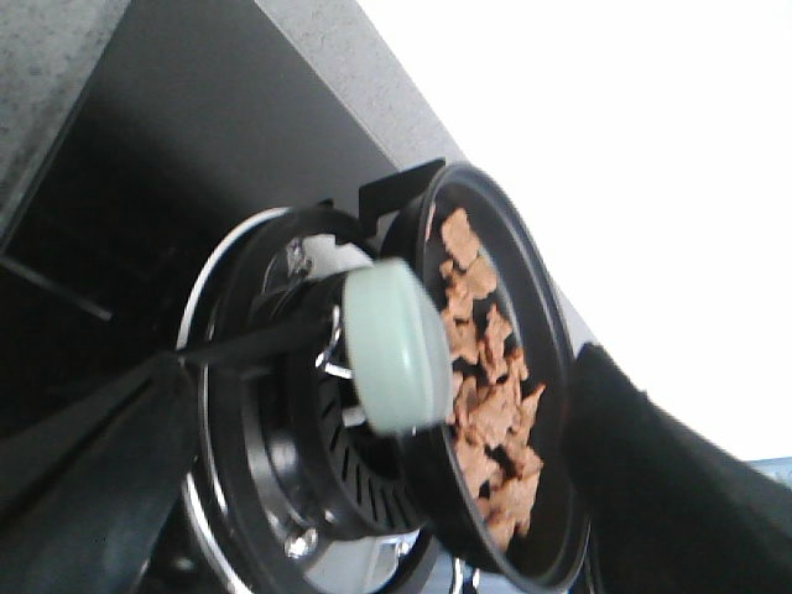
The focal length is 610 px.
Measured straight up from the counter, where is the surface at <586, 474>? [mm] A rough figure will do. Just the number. 143
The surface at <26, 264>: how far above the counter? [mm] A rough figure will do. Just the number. 0
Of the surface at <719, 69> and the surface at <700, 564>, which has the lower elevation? surface at <700, 564>
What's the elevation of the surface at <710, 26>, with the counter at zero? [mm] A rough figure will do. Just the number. 192
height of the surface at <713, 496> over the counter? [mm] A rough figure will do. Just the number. 162
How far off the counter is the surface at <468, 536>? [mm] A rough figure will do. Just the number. 79
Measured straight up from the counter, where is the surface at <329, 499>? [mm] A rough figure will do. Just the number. 24
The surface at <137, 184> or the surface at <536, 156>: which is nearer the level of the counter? surface at <137, 184>
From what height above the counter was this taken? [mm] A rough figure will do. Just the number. 175
